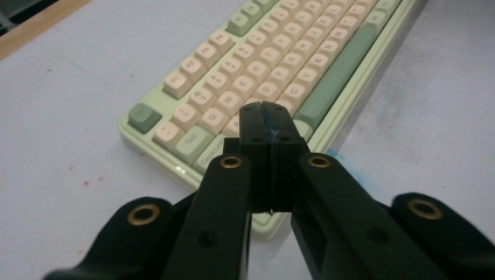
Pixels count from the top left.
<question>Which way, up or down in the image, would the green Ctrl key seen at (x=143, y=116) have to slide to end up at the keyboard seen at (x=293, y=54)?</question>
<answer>Up.</answer>
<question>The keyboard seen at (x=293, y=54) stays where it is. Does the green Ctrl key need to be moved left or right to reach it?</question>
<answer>Right.</answer>
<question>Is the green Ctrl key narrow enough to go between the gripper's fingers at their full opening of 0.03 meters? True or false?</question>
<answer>True.</answer>
